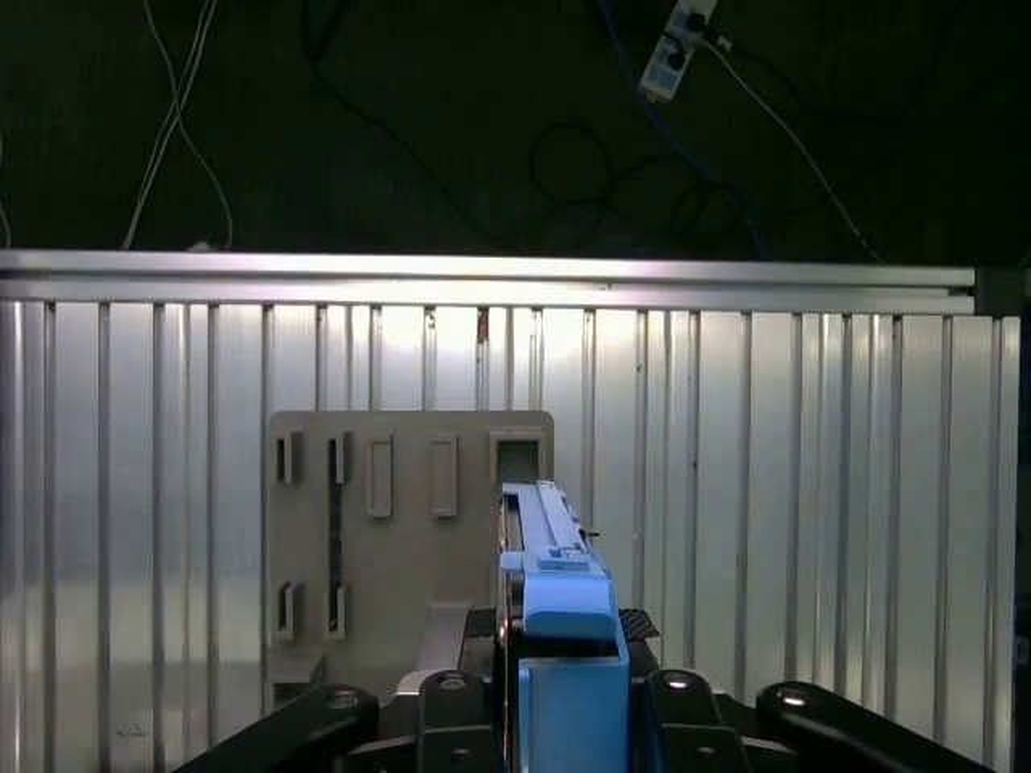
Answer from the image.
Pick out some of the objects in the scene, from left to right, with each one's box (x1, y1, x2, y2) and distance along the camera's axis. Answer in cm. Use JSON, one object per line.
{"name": "white cable", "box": [122, 0, 234, 250], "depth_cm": 128.7}
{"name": "black cable", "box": [301, 0, 517, 251], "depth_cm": 129.2}
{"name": "black cable", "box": [527, 121, 746, 256], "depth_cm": 132.4}
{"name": "white power strip", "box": [638, 0, 717, 101], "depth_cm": 130.7}
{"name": "black cable", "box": [730, 0, 968, 126], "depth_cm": 133.7}

